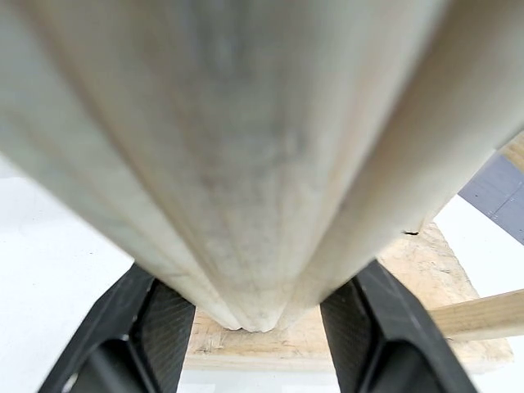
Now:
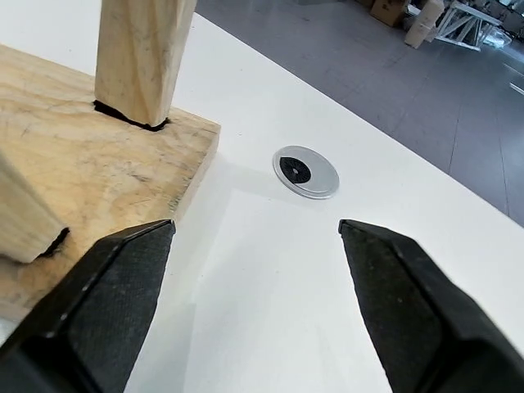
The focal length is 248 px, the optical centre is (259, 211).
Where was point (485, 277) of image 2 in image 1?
out of view
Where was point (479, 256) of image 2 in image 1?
out of view
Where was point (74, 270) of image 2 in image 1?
on the gripper
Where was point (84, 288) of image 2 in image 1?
on the gripper
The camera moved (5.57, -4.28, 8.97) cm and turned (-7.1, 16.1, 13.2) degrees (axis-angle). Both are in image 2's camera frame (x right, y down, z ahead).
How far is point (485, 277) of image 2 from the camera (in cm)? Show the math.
In image 1: out of view, so can't triangulate
Depth by eye: about 19.7 cm
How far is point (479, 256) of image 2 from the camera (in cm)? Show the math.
In image 1: out of view, so can't triangulate
Depth by eye: about 21.0 cm
